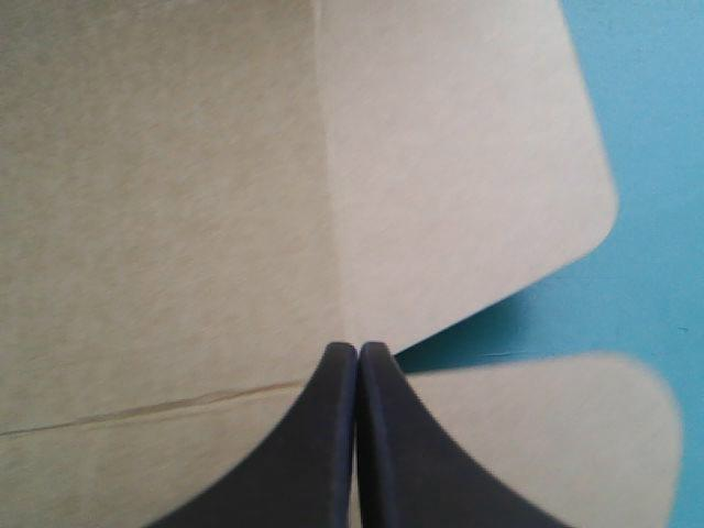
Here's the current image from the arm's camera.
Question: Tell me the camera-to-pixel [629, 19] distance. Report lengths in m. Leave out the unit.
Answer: 0.320

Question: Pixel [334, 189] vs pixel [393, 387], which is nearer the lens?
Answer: pixel [393, 387]

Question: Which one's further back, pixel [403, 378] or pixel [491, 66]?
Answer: pixel [491, 66]

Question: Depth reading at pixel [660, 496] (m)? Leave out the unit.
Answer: 0.201

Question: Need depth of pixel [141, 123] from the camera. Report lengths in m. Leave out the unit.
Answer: 0.284

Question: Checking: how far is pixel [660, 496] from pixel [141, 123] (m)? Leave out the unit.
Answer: 0.283

